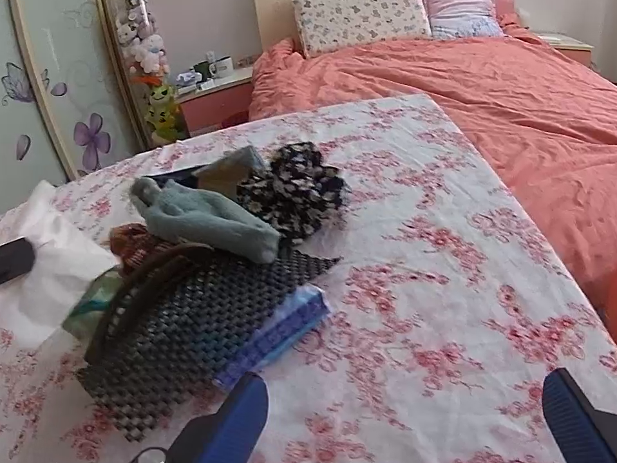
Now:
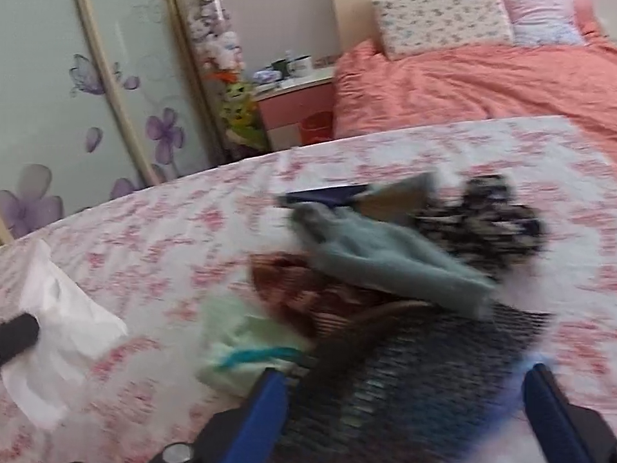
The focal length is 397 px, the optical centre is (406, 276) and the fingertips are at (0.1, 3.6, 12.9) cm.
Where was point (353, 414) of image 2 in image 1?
[150, 342]
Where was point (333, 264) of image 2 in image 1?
[155, 225]
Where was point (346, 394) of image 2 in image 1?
[148, 323]
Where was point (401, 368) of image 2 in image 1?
[193, 303]
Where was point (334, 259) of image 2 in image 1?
[154, 219]
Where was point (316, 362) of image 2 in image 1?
[130, 301]
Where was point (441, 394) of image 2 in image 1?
[220, 323]
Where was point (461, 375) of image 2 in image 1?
[239, 307]
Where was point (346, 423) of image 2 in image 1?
[145, 346]
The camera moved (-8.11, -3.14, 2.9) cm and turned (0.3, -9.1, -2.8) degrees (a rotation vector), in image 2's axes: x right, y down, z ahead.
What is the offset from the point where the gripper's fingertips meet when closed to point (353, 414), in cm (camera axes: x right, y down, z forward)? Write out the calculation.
Match in image 1: (150, 342)
Lens distortion: too large to triangulate
Estimated depth ≈ 15.8 cm
Right of the camera ≈ -2.2 cm
Down from the camera ≈ 5.8 cm
Offset = (right, down, depth) − fingertips = (-2.2, 5.8, 15.8) − (0.1, 3.6, 12.9) = (-2.3, 2.2, 2.9) cm
If I closed now, would that point be between the fingertips? no
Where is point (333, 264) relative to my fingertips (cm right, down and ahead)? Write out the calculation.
Match in image 1: (155, 225)
Lens distortion: too large to triangulate
Estimated depth ≈ 20.0 cm
Right of the camera = (x − centre x) × depth ÷ focal length = (333 − 406) × 20.0 ÷ 397 = -3.7 cm
Down from the camera = (y − centre y) × depth ÷ focal length = (264 − 276) × 20.0 ÷ 397 = -0.6 cm
Offset = (right, down, depth) − fingertips = (-3.7, -0.6, 20.0) − (0.1, 3.6, 12.9) = (-3.8, -4.2, 7.1) cm
If I closed now, would that point be between the fingertips? no
